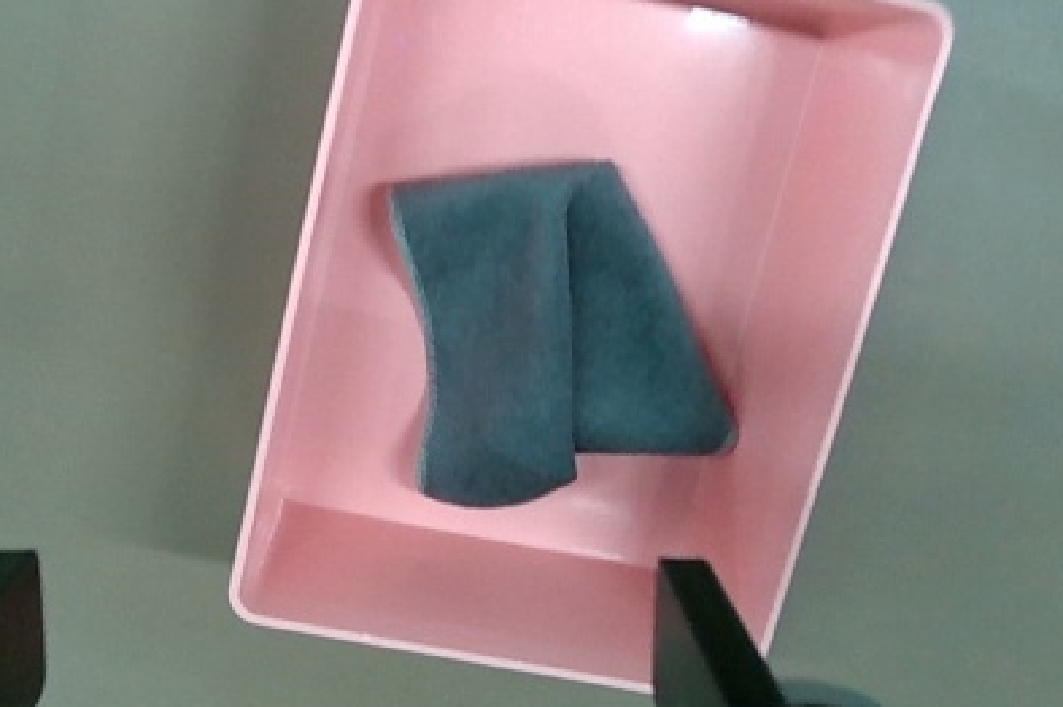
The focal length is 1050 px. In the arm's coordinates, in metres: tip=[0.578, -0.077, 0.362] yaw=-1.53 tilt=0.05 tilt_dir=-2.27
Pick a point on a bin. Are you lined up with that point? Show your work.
Bin: pixel (449, 562)
Going straight down, the gripper lands at: (373, 212)
Error right in the picture ≈ 0.035 m
Error up in the picture ≈ -0.177 m
Picture right, in the arm's axes = (cos(yaw), sin(yaw)) = (cos(-1.53), sin(-1.53)) = (0.041, -0.999)
Picture up, in the arm's axes = (-sin(yaw), cos(yaw)) = (0.999, 0.041)
Move = error right × picture right + error up × picture up = 0.035 × (0.041, -0.999) + (-0.177) × (0.999, 0.041) = (-0.175, -0.042) m
Goal = tip + move = (0.578, -0.077) + (-0.175, -0.042) = (0.403, -0.119) m
Length of the move = √((-0.175)² + (-0.042)²) = 0.180 m
Lined up (within 0.02 m)? 0.180 ≥ 0.02, so no
